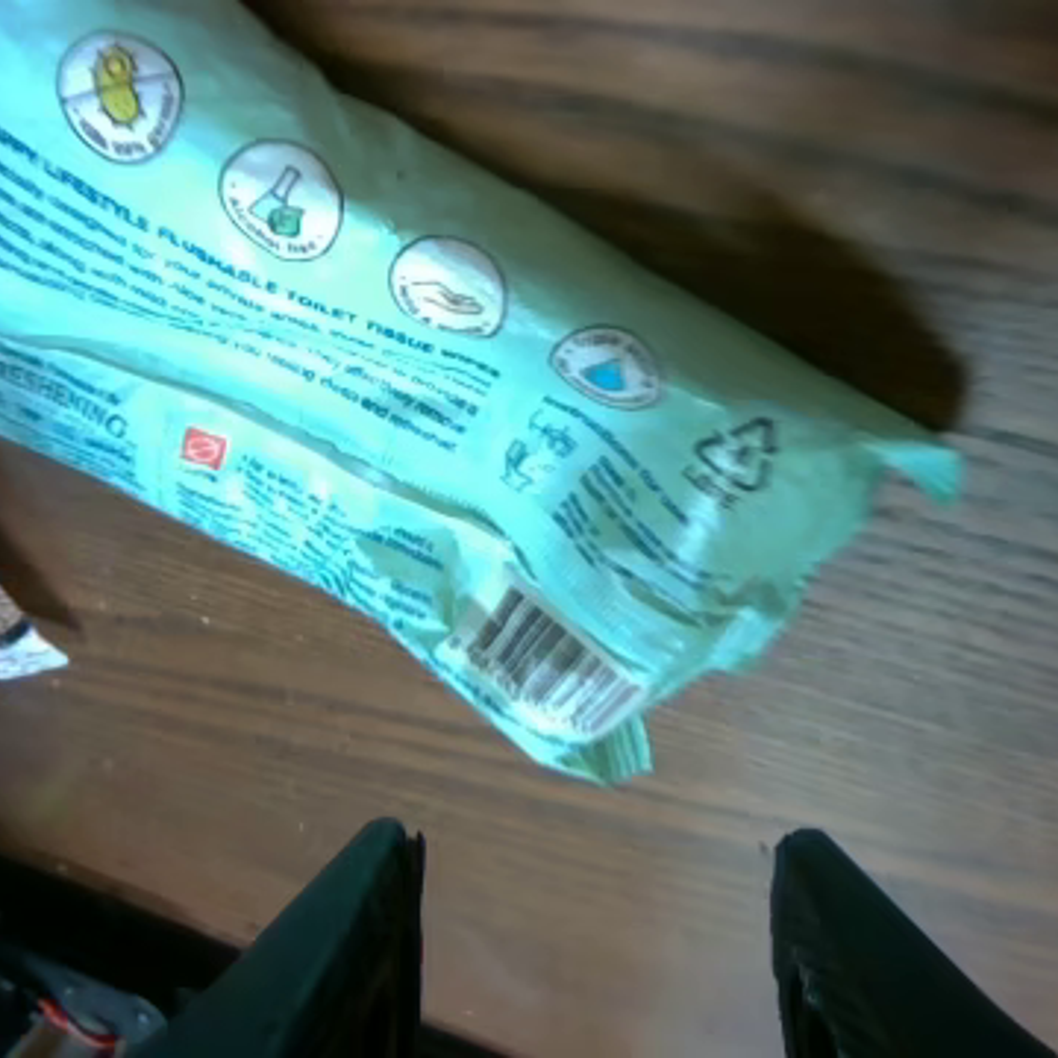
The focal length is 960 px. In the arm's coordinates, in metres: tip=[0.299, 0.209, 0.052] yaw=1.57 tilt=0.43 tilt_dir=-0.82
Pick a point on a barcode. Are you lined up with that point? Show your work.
Barcode: pixel (548, 653)
Spot straight below the gripper: (709, 637)
Error right in the image ≈ -0.021 m
Error up in the image ≈ -0.007 m
Image right, in the arm's axes = (cos(yaw), sin(yaw)) = (cos(1.57), sin(1.57)) = (0.001, 1.000)
Image up, in the arm's axes = (-sin(yaw), cos(yaw)) = (-1.000, 0.001)
Move = error right · image right + error up · image up = -0.021 · (0.001, 1.000) + (-0.007) · (-1.000, 0.001) = (0.007, -0.021) m
Goal = tip + move = (0.299, 0.209) + (0.007, -0.021) = (0.306, 0.188) m
Distance to move = √(0.007² + (-0.021)²) = 0.022 m
Lined up (within 0.02 m)? 0.022 ≥ 0.02, so no
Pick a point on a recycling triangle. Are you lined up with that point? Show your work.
Recycling triangle: pixel (739, 456)
Spot straight below the gripper: (709, 637)
Error right in the image ≈ 0.001 m
Error up in the image ≈ 0.027 m
Image right, in the arm's axes = (cos(yaw), sin(yaw)) = (cos(1.57), sin(1.57)) = (0.001, 1.000)
Image up, in the arm's axes = (-sin(yaw), cos(yaw)) = (-1.000, 0.001)
Move = error right · image right + error up · image up = 0.001 · (0.001, 1.000) + 0.027 · (-1.000, 0.001) = (-0.027, 0.001) m
Goal = tip + move = (0.299, 0.209) + (-0.027, 0.001) = (0.272, 0.210) m
Distance to move = √((-0.027)² + 0.001²) = 0.027 m
Lined up (within 0.02 m)? 0.027 ≥ 0.02, so no
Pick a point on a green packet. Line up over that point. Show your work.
Green packet: pixel (398, 442)
Spot straight below the gripper: (709, 637)
Error right in the image ≈ -0.039 m
Error up in the image ≈ 0.022 m
Image right, in the arm's axes = (cos(yaw), sin(yaw)) = (cos(1.57), sin(1.57)) = (0.001, 1.000)
Image up, in the arm's axes = (-sin(yaw), cos(yaw)) = (-1.000, 0.001)
Move = error right · image right + error up · image up = -0.039 · (0.001, 1.000) + 0.022 · (-1.000, 0.001) = (-0.022, -0.039) m
Goal = tip + move = (0.299, 0.209) + (-0.022, -0.039) = (0.277, 0.170) m
Distance to move = √((-0.022)² + (-0.039)²) = 0.045 m
Lined up before the move (within 0.02 m)? 0.045 ≥ 0.02, so no
